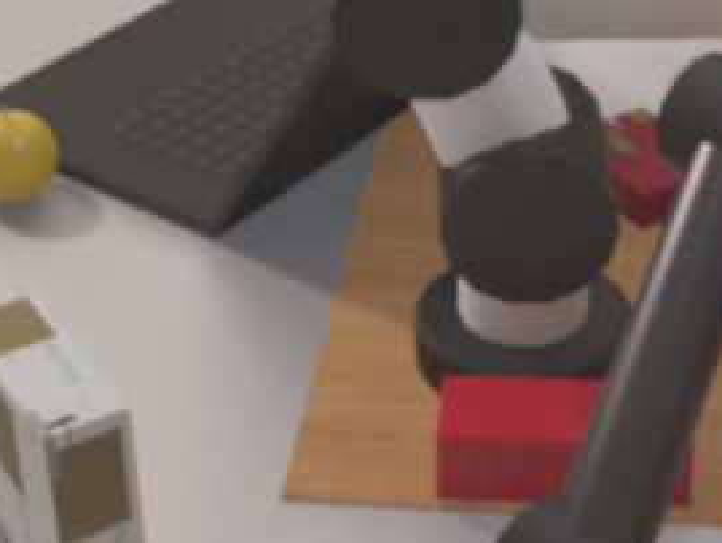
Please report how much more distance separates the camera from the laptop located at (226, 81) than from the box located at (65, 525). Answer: About 0.57 m
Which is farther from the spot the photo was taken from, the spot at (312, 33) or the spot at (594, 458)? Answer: The spot at (312, 33)
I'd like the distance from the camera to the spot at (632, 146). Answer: About 1.28 m
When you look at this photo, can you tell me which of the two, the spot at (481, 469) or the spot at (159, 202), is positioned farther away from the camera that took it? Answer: The spot at (159, 202)
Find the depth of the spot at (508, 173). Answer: About 1.02 m
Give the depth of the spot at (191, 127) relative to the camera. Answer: About 1.36 m
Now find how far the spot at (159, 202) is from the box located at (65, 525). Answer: About 0.47 m
